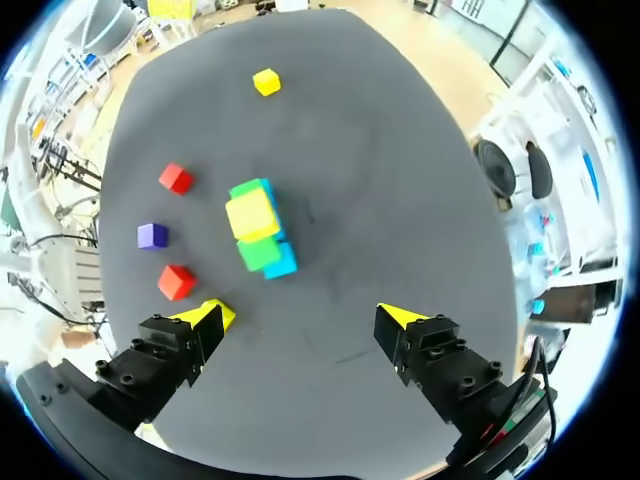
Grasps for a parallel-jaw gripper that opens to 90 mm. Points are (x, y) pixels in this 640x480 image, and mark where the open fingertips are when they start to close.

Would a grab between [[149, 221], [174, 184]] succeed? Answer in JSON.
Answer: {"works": false, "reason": "finger_hits_object"}

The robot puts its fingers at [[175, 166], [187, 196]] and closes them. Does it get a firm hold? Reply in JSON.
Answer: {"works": true}

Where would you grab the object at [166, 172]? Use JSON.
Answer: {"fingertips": [[164, 202], [194, 160]]}

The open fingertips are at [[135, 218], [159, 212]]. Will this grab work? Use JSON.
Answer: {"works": false, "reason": "misses"}

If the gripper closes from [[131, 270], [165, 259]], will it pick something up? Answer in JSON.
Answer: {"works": false, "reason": "misses"}

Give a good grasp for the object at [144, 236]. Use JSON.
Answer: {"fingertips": [[138, 250], [177, 220]]}

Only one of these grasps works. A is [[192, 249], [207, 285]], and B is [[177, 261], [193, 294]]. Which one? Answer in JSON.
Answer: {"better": "B", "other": "misses"}

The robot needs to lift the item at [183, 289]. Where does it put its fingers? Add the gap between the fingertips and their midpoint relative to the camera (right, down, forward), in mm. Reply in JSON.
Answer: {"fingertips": [[164, 263], [199, 302]], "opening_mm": 73, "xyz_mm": [-155, 61, 223]}

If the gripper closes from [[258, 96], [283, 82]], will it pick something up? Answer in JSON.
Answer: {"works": true}

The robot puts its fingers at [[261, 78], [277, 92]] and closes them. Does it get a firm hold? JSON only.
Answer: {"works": true}

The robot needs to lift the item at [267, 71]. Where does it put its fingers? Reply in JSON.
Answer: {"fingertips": [[252, 93], [281, 79]]}

